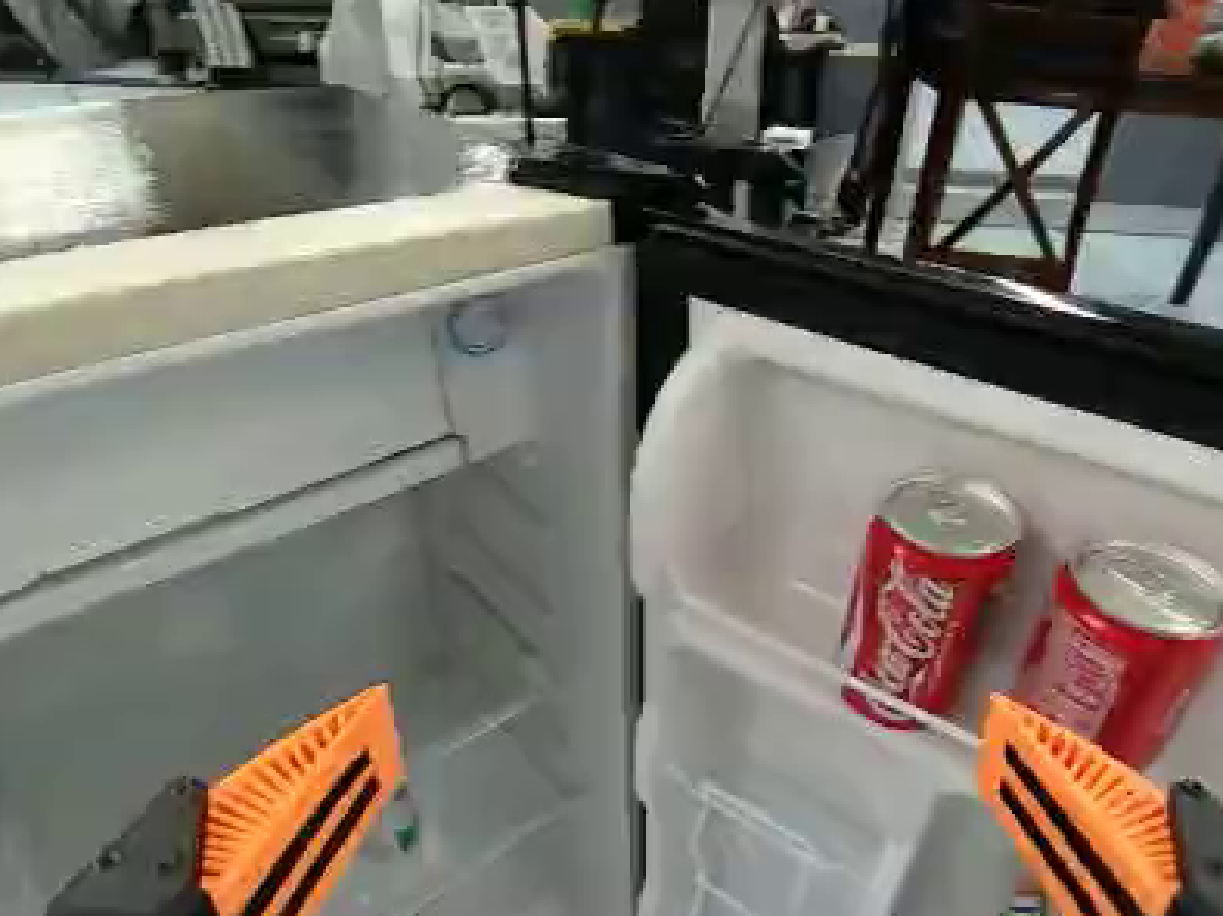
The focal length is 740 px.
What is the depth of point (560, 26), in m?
2.45
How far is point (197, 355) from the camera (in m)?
0.26
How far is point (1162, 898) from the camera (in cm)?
11.6
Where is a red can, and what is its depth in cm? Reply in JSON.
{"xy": [938, 554], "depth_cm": 26.6}
